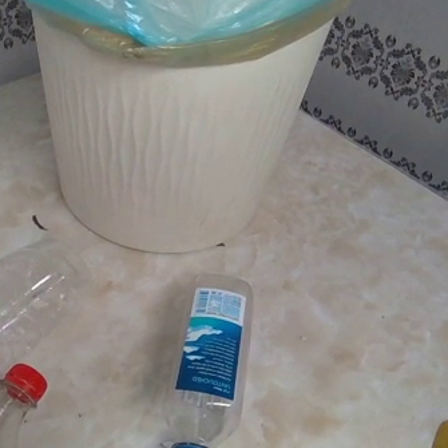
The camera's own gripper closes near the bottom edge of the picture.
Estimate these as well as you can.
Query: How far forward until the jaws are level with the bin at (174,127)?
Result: About 31.5cm.
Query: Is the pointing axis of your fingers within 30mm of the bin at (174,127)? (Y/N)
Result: Y.
